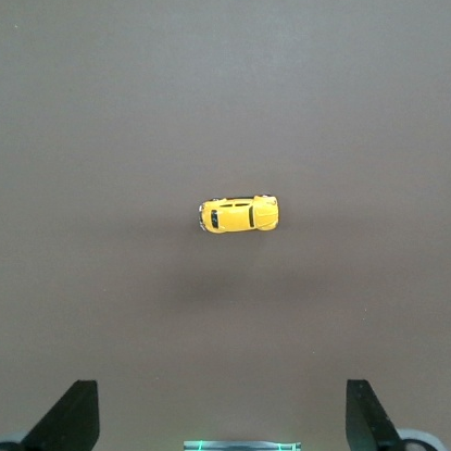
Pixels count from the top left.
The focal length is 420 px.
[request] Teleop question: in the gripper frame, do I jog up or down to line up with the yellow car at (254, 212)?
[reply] up
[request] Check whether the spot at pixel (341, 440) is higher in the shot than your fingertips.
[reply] no
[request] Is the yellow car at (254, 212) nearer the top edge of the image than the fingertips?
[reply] yes
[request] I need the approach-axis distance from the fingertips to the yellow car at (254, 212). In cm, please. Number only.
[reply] 41.2
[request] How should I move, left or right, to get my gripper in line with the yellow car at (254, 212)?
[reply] right
